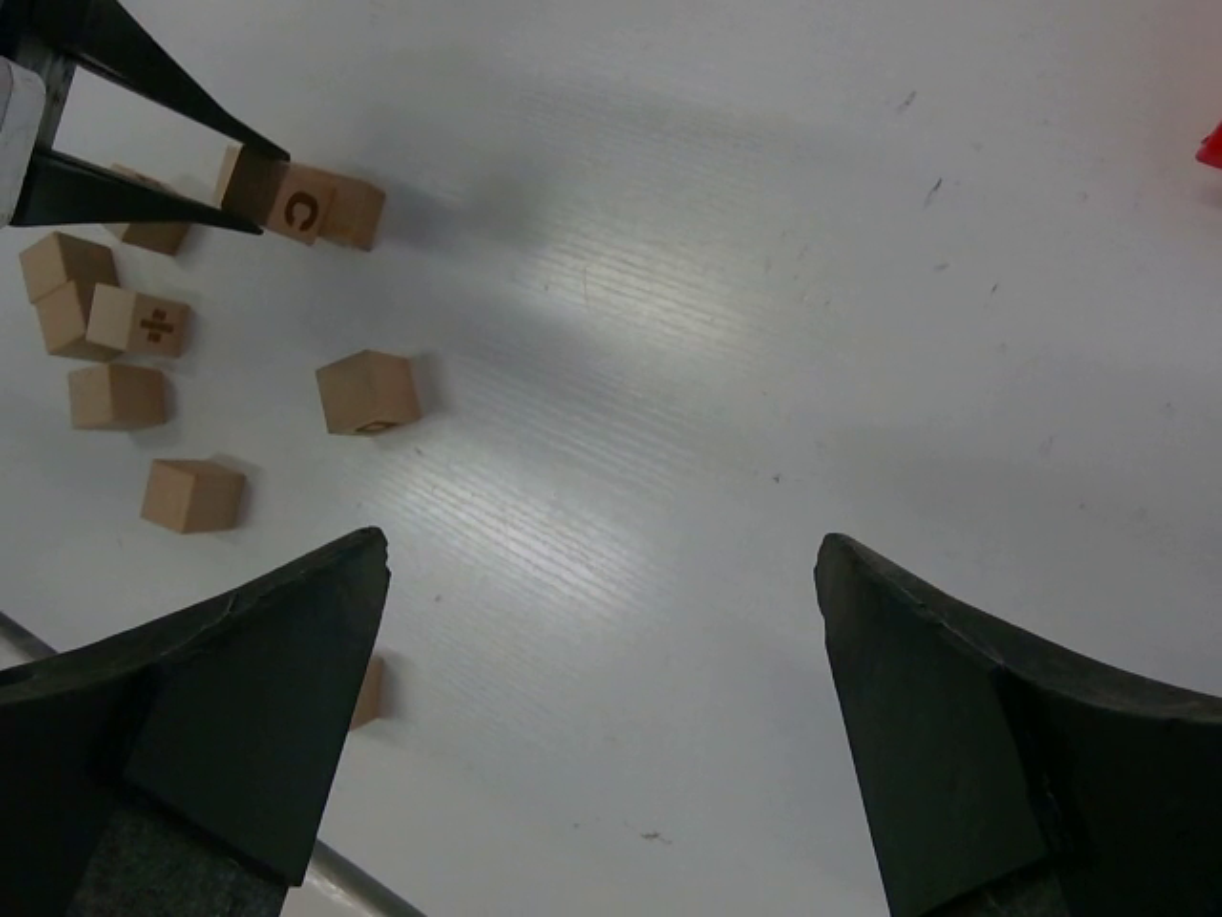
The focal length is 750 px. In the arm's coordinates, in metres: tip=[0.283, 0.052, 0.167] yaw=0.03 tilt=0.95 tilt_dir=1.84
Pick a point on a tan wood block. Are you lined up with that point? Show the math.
Tan wood block: at (62, 258)
Spot straight below the gripper: (744, 515)
Error right in the image ≈ -0.344 m
Error up in the image ≈ 0.129 m
Image right, in the arm's axes = (cos(yaw), sin(yaw)) = (cos(0.03), sin(0.03)) = (1.000, 0.030)
Image up, in the arm's axes = (-sin(yaw), cos(yaw)) = (-0.030, 1.000)
Move = error right * image right + error up * image up = -0.344 * (1.000, 0.030) + 0.129 * (-0.030, 1.000) = (-0.348, 0.119) m
New position = tip + move = (0.283, 0.052) + (-0.348, 0.119) = (-0.065, 0.171) m
Length of the move = sqrt((-0.348)^2 + 0.119^2) = 0.368 m
Lined up (within 0.02 m)? 0.368 >= 0.02, so no
